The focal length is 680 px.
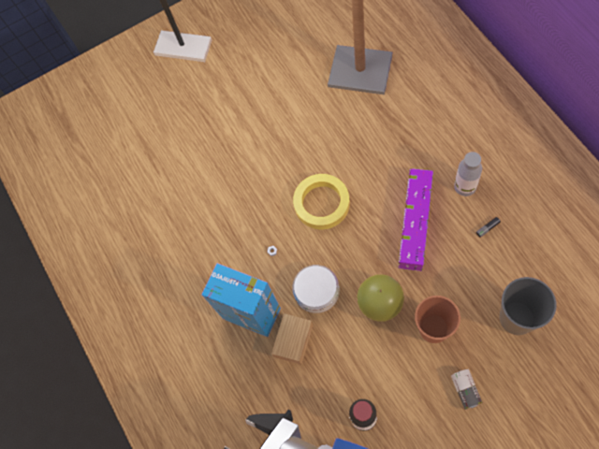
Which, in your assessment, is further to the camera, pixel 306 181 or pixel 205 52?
pixel 205 52

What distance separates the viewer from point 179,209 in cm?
137.5

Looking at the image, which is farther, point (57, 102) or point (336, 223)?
point (57, 102)

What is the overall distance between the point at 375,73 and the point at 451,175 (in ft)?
0.903

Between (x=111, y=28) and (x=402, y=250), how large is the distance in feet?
5.668

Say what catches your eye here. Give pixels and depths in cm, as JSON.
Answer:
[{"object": "bottle", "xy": [468, 174], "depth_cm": 123.8}, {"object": "block", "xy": [292, 339], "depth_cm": 121.7}, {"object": "cup", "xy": [526, 306], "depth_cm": 122.2}, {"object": "can", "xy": [315, 288], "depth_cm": 124.6}]

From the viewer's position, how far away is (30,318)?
2.142 meters

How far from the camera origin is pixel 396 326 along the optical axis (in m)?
1.238

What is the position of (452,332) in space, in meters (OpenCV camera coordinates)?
(0.257, 0.182, 1.138)

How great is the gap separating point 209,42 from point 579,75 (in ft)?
2.532

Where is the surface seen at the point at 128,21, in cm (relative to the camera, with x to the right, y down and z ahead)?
(-62.5, -74.3, 253.2)

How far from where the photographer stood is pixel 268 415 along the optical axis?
3.299 ft

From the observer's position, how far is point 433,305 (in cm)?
119.5

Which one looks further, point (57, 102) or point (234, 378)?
point (57, 102)

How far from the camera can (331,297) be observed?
1236mm

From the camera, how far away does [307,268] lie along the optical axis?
4.138 ft

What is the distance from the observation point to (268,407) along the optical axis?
3.973 ft

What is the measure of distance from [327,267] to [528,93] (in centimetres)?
56.1
